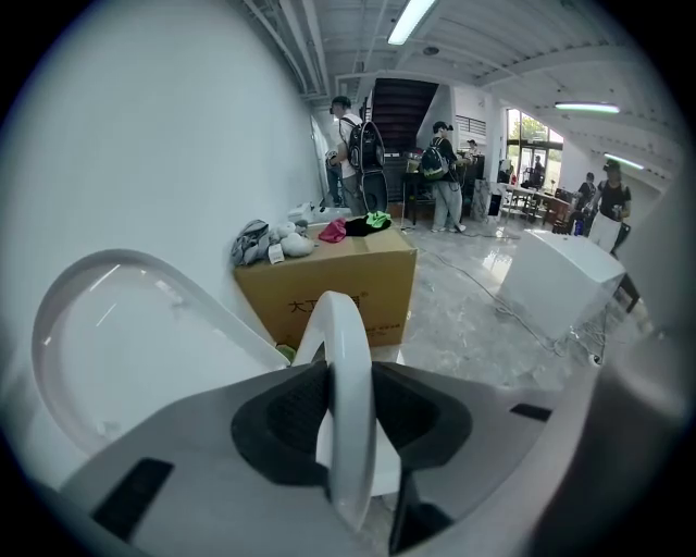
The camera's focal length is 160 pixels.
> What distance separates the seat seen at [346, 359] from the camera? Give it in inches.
around 4.1 inches
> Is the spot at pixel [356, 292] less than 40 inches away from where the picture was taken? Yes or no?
yes
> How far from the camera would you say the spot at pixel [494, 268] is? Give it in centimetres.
around 155.2 centimetres
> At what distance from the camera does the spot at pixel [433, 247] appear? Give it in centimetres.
around 207.2 centimetres
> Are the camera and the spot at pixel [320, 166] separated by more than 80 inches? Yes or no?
yes
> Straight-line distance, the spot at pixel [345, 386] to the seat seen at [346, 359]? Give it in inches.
around 0.7 inches
